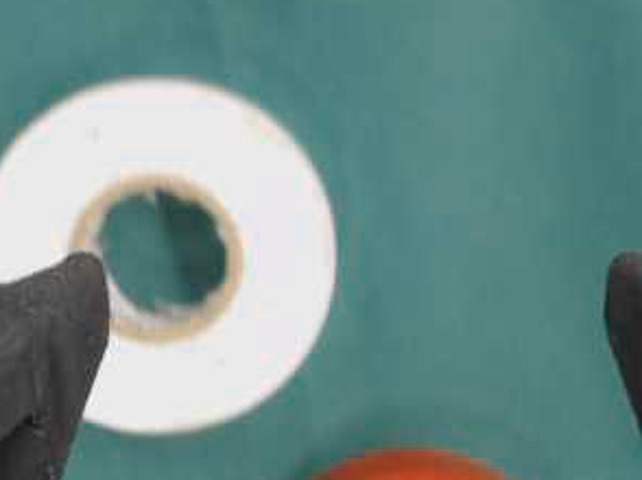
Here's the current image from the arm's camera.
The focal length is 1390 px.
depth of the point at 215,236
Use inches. 12.5 inches
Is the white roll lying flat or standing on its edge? Lying flat
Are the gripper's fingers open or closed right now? The gripper is open, with its fingers wide apart.
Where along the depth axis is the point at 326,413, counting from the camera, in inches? 12.7 inches
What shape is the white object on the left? A round ring
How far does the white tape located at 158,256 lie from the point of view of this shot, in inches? 12.5 inches
